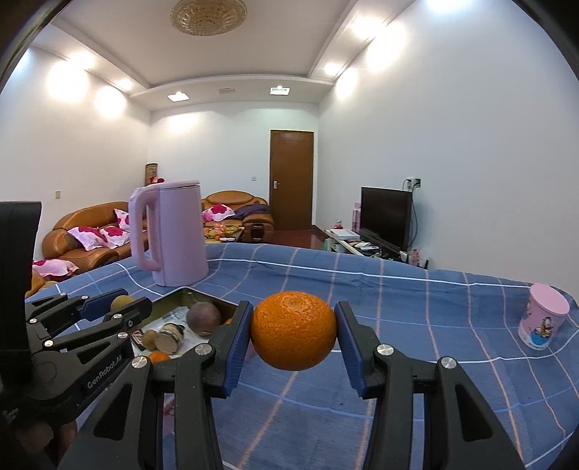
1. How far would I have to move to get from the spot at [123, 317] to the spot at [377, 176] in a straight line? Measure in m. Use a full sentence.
A string stretched from the spot at [123, 317] to the spot at [377, 176] would measure 2.32 metres.
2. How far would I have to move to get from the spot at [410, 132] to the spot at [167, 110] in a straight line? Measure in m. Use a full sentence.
A string stretched from the spot at [410, 132] to the spot at [167, 110] would measure 4.58 metres.
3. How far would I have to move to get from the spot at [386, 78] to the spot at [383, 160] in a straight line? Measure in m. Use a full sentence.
A string stretched from the spot at [386, 78] to the spot at [383, 160] would measure 0.89 metres.
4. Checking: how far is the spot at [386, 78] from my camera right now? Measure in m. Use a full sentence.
The distance between the camera and the spot at [386, 78] comes out to 1.57 metres.
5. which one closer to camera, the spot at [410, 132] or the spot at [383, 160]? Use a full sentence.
Of the spot at [410, 132] and the spot at [383, 160], the shallower in depth is the spot at [410, 132].
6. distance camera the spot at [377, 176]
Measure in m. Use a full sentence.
Judging by eye, the spot at [377, 176] is 2.07 metres from the camera.
